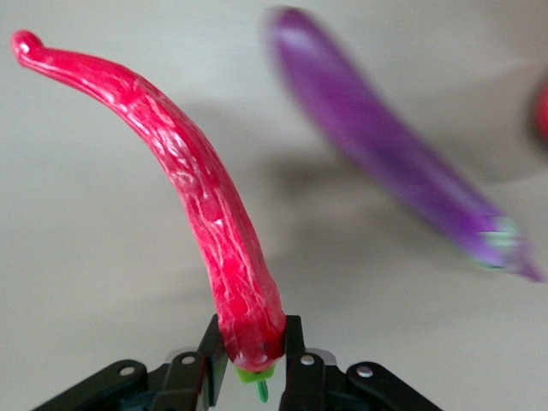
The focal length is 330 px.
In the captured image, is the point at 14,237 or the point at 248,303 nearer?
the point at 248,303

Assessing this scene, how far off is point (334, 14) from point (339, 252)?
163mm

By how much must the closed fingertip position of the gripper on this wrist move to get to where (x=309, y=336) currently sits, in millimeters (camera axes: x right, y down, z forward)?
(38, 43, 111)

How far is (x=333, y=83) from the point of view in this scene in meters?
0.218

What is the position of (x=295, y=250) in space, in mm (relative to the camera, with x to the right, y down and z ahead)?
(15, 31, 254)

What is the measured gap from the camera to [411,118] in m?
0.225

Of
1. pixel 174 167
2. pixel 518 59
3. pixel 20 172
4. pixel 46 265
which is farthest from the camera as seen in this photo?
pixel 46 265

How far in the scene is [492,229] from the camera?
23.9 cm

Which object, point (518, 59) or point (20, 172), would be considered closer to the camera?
point (518, 59)

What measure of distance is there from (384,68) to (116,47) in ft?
0.578

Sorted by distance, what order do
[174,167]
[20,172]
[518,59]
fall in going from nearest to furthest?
[174,167] → [518,59] → [20,172]

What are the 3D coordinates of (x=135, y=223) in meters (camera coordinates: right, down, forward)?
(-0.106, 0.010, 0.250)

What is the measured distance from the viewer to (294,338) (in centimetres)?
13.6

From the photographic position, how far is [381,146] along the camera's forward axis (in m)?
0.225

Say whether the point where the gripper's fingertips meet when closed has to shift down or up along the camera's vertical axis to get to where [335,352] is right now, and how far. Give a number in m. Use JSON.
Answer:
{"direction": "down", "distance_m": 0.059}

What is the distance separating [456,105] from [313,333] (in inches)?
7.95

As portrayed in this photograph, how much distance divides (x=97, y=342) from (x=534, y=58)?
15.29 inches

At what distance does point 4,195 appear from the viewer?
0.805ft

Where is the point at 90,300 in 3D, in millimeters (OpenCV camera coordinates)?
(-152, 75, 269)

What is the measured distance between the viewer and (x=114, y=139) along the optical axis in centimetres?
23.3

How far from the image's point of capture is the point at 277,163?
0.235 m

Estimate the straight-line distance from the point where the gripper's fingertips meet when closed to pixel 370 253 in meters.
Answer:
0.124

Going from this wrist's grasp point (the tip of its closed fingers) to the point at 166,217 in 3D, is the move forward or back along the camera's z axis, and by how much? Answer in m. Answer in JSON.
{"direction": "forward", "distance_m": 0.084}

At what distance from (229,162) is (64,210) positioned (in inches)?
5.17

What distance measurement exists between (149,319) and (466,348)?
0.873 ft

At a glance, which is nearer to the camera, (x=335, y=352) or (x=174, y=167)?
(x=174, y=167)

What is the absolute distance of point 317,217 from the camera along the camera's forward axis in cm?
24.6
